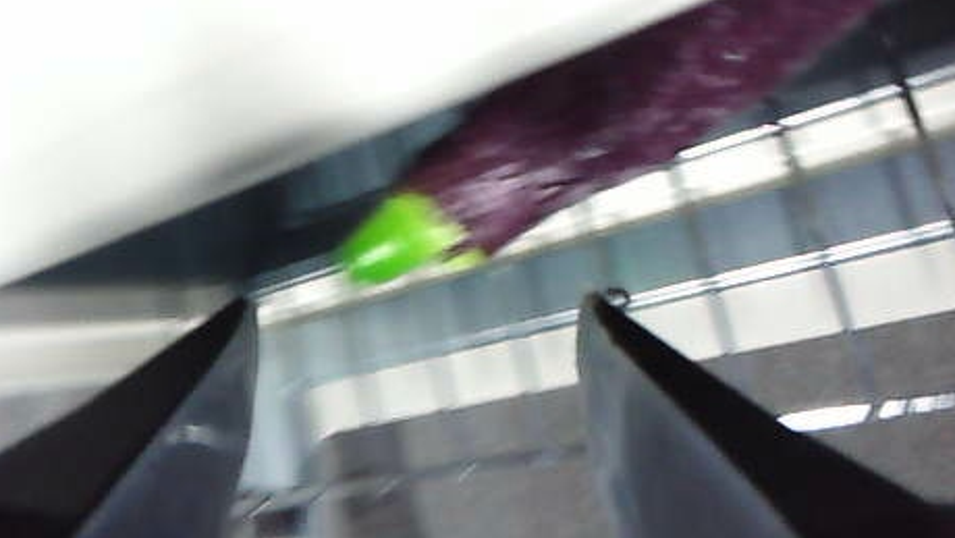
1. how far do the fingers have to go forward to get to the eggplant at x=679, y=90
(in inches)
1.8 inches
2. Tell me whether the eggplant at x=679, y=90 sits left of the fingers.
no
